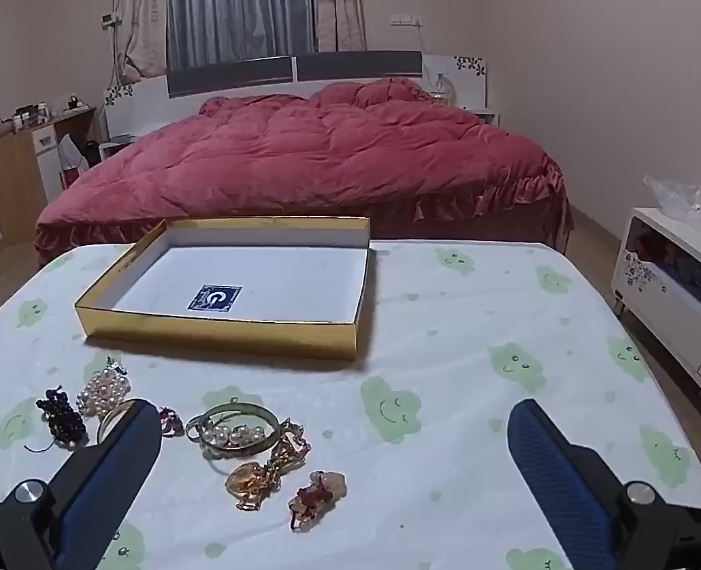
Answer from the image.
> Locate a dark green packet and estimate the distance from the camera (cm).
I'd need a view that shows the dark green packet, and this one doesn't.
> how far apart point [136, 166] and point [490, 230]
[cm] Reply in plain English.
I get 119.6 cm.
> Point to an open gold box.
[224, 334]
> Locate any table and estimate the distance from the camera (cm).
[435, 514], 22.2 cm
